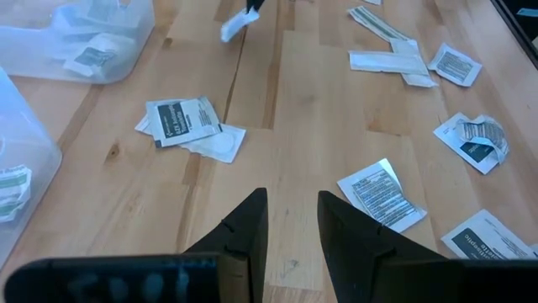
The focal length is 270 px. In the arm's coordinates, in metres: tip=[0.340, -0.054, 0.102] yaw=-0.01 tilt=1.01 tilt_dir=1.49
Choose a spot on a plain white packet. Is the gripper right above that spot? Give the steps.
Plain white packet: pixel (456, 67)
Going straight down, the gripper lands at: (270, 266)
Offset right in the image ≈ 0.218 m
Offset up in the image ≈ 0.224 m
Image right, in the arm's axes = (cos(yaw), sin(yaw)) = (cos(-0.01), sin(-0.01)) = (1.000, -0.010)
Image up, in the arm's axes = (-sin(yaw), cos(yaw)) = (0.010, 1.000)
Move = offset right × image right + offset up × image up = 0.218 × (1.000, -0.010) + 0.224 × (0.010, 1.000) = (0.220, 0.222) m
Target = tip + move = (0.340, -0.054) + (0.220, 0.222) = (0.560, 0.168) m
Length of the move = √(0.220² + 0.222²) = 0.313 m
Lined up (within 0.02 m)? 0.313 ≥ 0.02, so no
